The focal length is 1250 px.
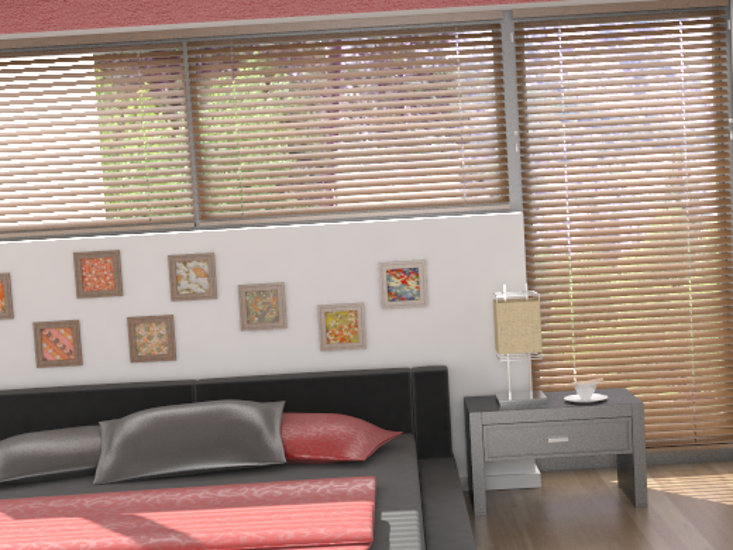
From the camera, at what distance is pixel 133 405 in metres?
5.28

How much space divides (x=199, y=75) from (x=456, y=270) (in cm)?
146

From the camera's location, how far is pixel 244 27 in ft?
18.4

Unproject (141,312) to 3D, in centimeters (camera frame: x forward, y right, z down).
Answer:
(544, -98, 16)

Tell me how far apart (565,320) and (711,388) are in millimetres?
737

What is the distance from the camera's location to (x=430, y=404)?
525 cm

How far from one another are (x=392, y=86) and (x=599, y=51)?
3.08 ft

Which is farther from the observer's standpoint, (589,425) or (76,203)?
(76,203)

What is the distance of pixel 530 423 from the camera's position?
4987 mm

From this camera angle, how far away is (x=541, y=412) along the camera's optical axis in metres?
4.99

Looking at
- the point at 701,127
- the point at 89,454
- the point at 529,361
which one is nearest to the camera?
the point at 89,454

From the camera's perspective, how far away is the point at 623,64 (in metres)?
5.62

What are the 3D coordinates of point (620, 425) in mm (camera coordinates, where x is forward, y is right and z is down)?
(4990, 1022, 603)

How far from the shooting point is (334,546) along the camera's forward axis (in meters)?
3.50

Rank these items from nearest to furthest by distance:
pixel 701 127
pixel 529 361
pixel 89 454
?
1. pixel 89 454
2. pixel 529 361
3. pixel 701 127

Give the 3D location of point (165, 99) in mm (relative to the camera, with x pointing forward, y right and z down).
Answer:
(5675, -905, -790)

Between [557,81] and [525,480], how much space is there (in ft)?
5.84

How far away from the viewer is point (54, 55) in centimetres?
571

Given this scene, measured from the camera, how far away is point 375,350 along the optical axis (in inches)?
214

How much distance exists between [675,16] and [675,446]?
6.37 ft

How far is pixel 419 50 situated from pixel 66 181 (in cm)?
171

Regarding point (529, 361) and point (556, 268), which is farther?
point (556, 268)

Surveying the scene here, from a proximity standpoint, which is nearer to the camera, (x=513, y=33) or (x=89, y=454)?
(x=89, y=454)
